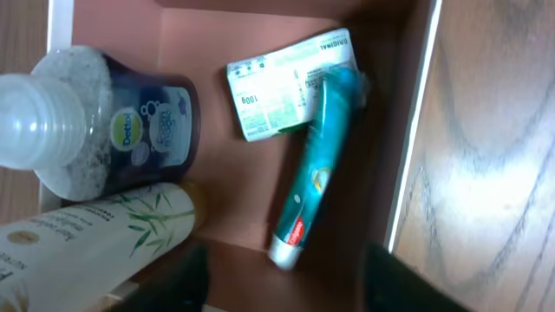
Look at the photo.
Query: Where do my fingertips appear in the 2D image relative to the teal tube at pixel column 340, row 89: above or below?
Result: Below
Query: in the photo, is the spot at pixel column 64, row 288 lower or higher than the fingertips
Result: Lower
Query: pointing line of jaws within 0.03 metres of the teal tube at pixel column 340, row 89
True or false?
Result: False
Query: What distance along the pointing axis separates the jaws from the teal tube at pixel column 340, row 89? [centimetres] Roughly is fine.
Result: 11
